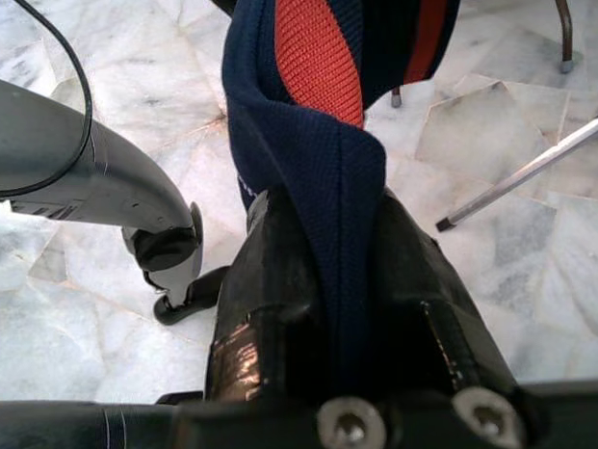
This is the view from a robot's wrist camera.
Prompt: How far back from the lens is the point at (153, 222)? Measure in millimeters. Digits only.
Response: 441

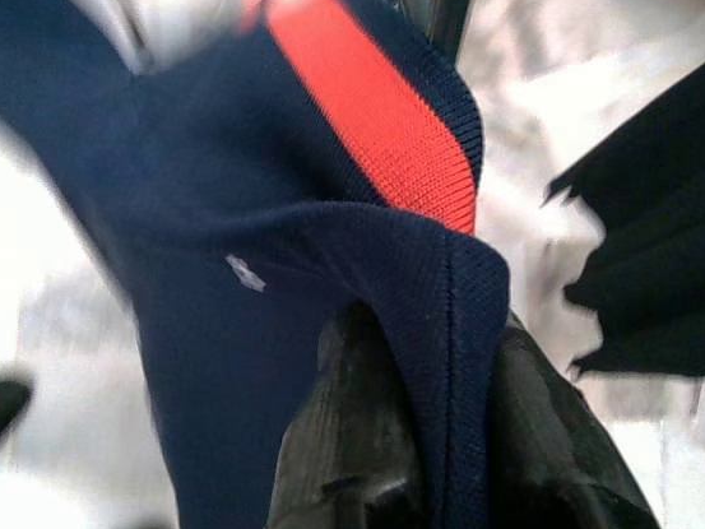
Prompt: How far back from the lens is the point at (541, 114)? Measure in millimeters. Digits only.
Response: 949

